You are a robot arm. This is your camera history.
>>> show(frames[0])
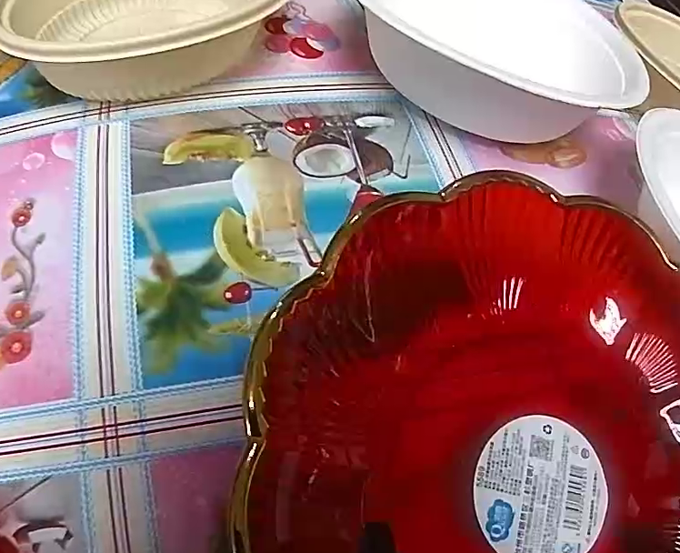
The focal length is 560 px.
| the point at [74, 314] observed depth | 17.5 centimeters. |
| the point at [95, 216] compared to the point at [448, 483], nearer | The point at [448, 483]. |
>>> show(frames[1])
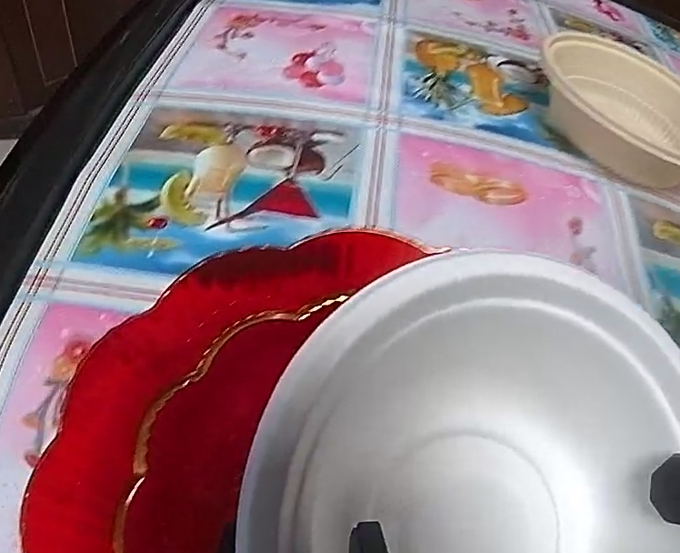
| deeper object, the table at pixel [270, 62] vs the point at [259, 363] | The table at pixel [270, 62]. |
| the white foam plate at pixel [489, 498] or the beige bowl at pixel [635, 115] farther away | The beige bowl. |
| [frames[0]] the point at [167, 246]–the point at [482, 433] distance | 12.6 centimeters. |
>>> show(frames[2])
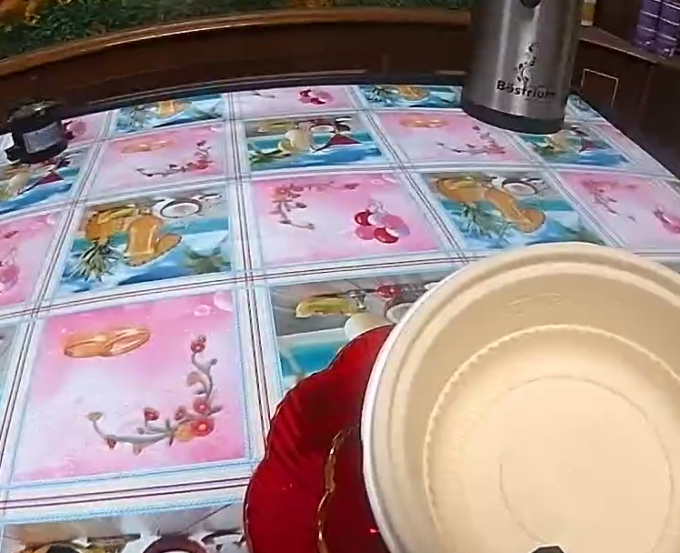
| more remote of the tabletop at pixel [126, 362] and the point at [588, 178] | The point at [588, 178]. |
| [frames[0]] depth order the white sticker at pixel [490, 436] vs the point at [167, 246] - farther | The point at [167, 246]. |
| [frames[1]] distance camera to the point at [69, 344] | 21.1 centimeters. |
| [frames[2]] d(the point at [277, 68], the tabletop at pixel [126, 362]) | 115.2 centimeters. |
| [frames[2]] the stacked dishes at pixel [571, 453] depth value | 18.8 centimeters. |
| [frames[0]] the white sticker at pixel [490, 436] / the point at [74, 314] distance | 13.9 centimeters. |
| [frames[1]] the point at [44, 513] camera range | 12.8 centimeters. |
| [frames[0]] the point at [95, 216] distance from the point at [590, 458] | 19.1 centimeters. |
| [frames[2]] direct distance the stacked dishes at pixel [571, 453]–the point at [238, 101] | 56.9 centimeters. |
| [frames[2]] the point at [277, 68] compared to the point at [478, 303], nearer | The point at [478, 303]. |
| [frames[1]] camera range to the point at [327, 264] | 20.3 centimeters. |
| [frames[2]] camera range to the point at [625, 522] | 16.5 centimeters. |
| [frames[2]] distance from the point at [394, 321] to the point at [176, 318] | 13.1 centimeters. |
